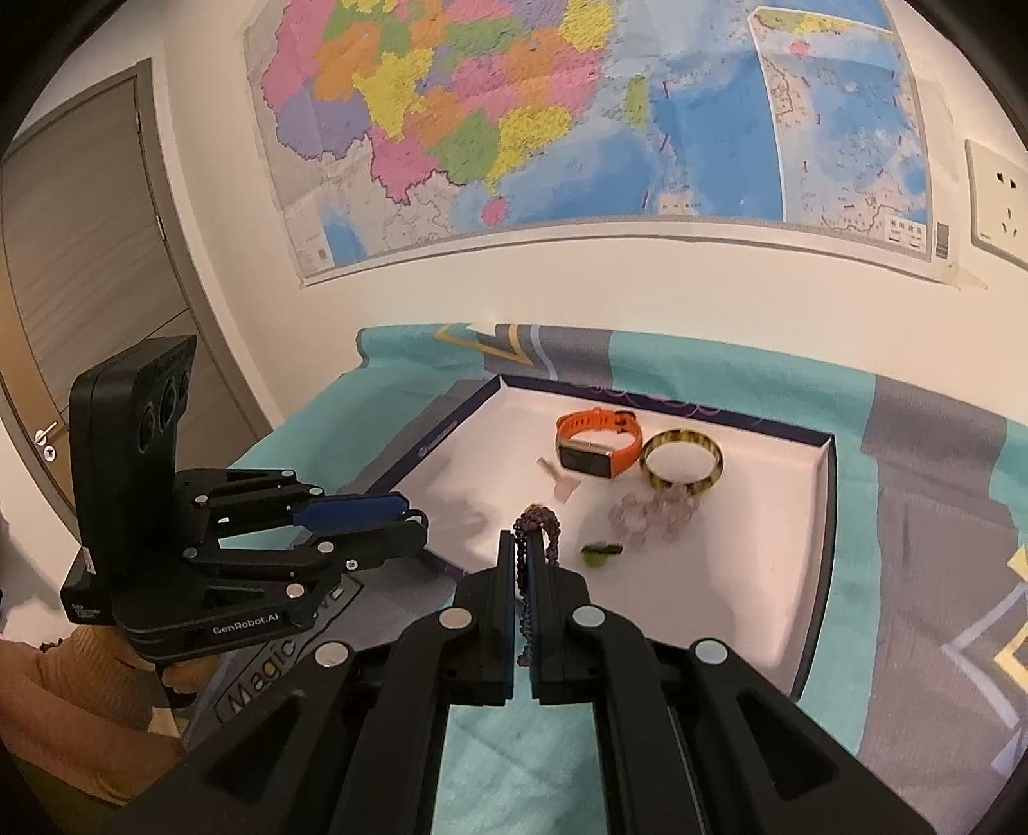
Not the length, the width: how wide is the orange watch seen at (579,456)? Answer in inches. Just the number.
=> 2.5
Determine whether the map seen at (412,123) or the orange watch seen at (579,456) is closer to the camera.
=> orange watch
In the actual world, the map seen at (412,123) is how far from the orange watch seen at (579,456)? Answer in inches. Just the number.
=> 16.1
